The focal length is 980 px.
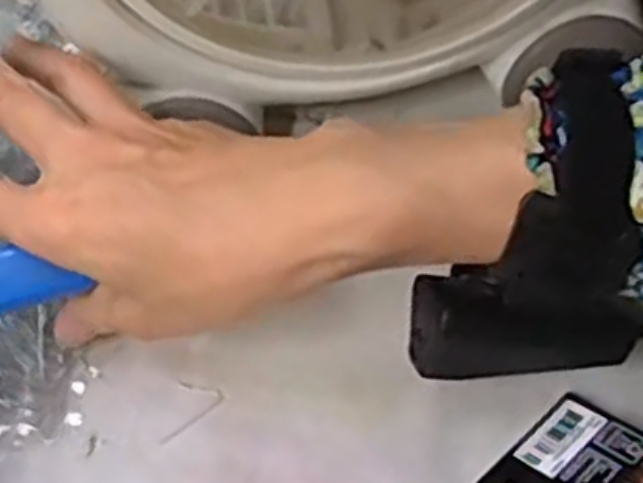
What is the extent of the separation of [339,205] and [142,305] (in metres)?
0.07

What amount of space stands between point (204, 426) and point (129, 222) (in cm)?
9.5

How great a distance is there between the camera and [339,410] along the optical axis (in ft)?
1.17

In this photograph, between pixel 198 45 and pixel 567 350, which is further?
pixel 198 45

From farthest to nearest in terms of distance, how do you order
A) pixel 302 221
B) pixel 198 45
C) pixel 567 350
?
pixel 198 45 → pixel 567 350 → pixel 302 221

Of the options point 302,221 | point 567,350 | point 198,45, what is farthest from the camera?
point 198,45

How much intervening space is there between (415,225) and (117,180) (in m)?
0.09

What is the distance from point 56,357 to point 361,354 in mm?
115

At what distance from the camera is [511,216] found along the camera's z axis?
0.912ft

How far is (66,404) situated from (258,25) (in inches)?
6.68

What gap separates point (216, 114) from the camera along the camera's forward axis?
0.38m

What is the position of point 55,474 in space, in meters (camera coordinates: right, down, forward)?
(-0.097, 0.084, 0.346)

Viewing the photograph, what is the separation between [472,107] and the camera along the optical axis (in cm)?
41.0

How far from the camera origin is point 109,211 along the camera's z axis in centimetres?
30.0

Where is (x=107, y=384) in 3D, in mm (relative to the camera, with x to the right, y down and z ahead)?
(-81, 54, 366)

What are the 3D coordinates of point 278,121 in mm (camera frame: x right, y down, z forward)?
(-18, -49, 422)

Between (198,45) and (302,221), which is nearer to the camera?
(302,221)

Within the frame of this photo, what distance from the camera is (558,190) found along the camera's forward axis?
10.68 inches

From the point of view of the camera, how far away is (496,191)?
276mm

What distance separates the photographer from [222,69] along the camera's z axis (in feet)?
1.21

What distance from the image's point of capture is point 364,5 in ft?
1.39

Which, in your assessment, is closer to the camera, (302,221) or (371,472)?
(302,221)

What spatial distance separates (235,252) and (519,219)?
0.08 metres
